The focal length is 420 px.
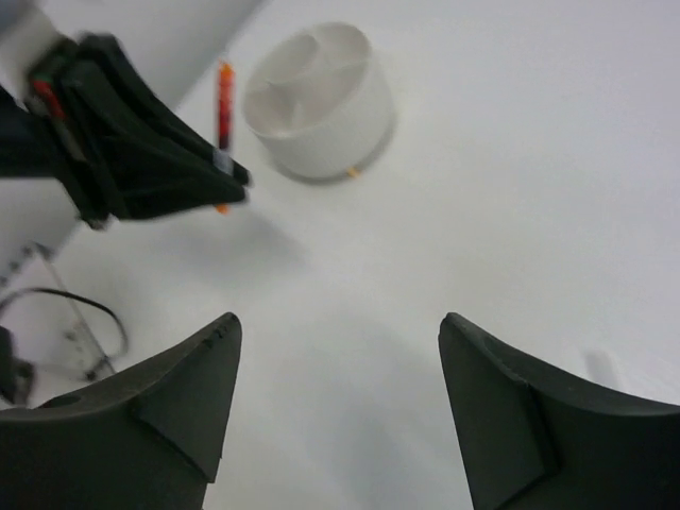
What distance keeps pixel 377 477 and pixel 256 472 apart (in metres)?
0.112

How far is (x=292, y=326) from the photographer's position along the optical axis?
41.1 centimetres

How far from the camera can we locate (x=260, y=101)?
0.448 m

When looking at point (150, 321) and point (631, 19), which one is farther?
point (150, 321)

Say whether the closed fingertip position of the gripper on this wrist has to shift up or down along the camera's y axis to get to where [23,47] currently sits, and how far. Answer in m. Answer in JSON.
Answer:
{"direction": "up", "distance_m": 0.130}

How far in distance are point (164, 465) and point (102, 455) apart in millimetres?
25

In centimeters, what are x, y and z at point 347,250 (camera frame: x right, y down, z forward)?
(0.3, -0.8, 42.2)

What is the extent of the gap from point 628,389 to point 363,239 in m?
0.247

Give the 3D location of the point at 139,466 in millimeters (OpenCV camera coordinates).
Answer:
(-37, 38, 75)

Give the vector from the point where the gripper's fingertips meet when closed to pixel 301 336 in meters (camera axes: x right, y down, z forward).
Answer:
(-0.040, 0.052, 0.254)

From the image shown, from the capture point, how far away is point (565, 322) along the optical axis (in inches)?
12.41

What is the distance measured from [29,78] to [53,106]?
0.61 inches

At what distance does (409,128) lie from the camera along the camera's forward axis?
454mm

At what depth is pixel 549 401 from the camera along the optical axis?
72mm

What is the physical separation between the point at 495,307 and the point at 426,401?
0.308ft

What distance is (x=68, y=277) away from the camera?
0.596 m

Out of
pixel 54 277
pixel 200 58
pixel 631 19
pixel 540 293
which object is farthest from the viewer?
pixel 200 58

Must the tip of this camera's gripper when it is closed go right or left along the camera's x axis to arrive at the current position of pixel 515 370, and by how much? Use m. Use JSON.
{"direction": "right", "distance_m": 0.039}

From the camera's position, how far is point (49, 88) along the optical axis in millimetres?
207

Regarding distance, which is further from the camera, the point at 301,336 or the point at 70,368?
the point at 70,368

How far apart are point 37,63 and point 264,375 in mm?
296

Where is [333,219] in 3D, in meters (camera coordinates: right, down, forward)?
(-0.013, -0.041, 0.445)

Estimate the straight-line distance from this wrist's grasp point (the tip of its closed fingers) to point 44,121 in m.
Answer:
0.196

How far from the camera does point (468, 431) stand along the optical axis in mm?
116

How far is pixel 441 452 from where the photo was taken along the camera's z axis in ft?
1.029

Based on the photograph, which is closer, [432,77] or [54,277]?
[432,77]

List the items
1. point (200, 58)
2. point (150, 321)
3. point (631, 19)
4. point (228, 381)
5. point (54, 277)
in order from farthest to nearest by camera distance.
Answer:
point (200, 58), point (54, 277), point (150, 321), point (631, 19), point (228, 381)
